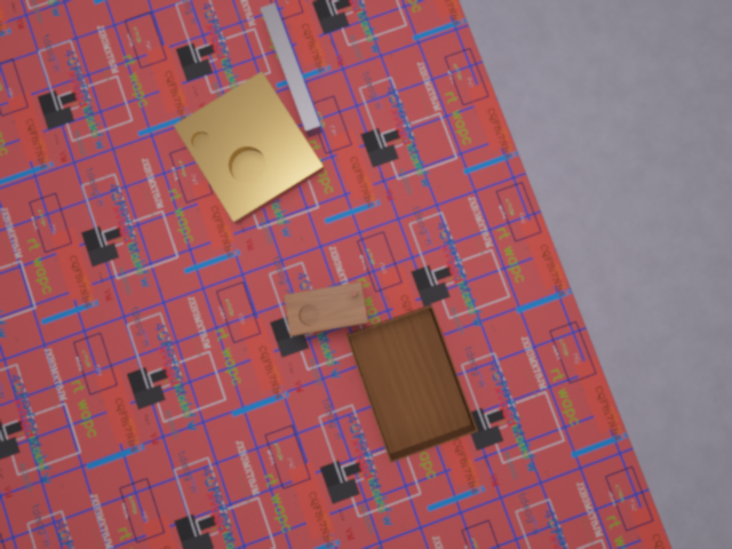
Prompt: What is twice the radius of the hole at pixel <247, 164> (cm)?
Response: 4.2

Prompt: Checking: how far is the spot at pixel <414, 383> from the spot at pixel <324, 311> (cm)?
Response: 13.8

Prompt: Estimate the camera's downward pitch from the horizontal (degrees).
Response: 86

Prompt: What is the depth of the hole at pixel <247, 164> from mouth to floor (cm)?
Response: 1.3

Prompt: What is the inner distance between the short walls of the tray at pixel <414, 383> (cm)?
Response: 13.9

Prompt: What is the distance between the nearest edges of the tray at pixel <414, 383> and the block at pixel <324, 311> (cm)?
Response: 0.7

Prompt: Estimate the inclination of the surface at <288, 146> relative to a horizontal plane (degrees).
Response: 0

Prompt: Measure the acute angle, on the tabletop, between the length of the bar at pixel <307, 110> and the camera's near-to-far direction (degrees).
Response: 20

